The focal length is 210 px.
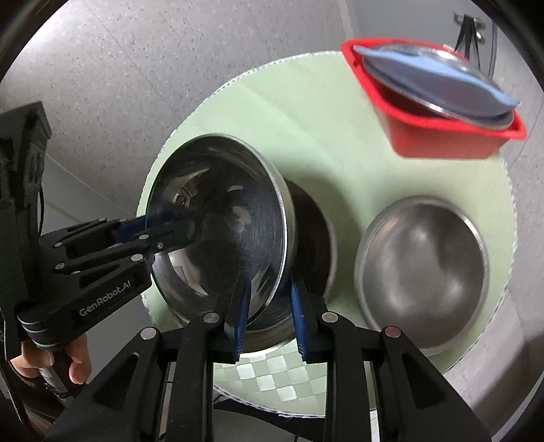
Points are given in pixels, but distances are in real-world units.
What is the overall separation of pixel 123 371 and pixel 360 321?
171 millimetres

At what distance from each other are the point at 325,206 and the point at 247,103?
0.787ft

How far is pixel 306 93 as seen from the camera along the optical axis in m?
0.280

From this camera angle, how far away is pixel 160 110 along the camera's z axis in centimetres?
84.9

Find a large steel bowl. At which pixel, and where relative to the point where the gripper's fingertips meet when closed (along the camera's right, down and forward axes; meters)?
[218,218], offset (-0.044, -0.044, 0.055)

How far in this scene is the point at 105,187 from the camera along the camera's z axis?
3.344 ft

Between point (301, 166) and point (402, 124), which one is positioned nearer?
point (402, 124)

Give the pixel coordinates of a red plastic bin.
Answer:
(442, 136)

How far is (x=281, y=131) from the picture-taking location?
0.857ft

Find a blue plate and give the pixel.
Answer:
[435, 82]

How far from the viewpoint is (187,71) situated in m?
0.752

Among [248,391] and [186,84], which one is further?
[186,84]

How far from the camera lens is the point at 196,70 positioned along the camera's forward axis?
0.766m

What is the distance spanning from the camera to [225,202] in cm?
18.2

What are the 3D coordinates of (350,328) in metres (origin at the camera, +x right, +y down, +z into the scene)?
(0.031, 0.037, 0.066)

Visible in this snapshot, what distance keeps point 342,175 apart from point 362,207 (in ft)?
0.140

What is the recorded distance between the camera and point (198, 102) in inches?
35.99

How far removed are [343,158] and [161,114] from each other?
1.036 m

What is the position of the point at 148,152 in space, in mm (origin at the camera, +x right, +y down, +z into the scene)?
(-669, -424, 1004)

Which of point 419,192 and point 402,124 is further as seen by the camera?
point 419,192
